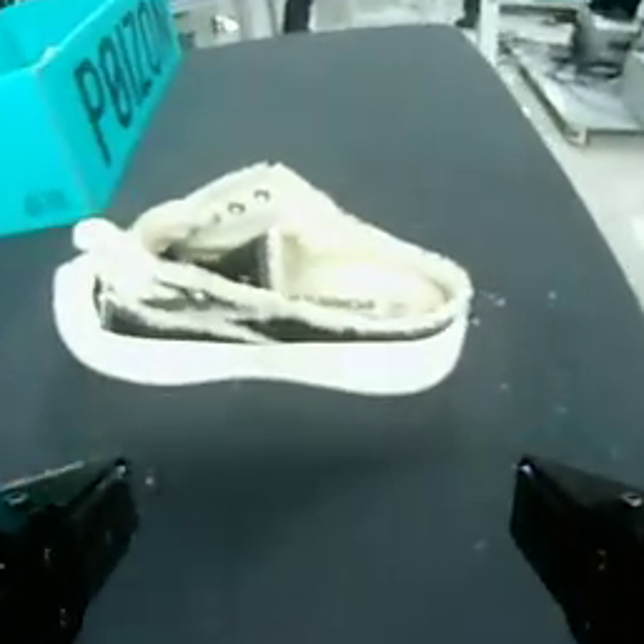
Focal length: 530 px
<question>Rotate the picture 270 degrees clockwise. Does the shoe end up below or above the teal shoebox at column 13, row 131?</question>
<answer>Above.</answer>
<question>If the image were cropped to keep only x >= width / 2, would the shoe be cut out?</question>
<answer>Yes.</answer>
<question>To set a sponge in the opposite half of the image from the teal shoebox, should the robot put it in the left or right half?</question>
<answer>Right.</answer>
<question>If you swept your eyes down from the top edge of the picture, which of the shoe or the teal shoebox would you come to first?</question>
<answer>The teal shoebox.</answer>
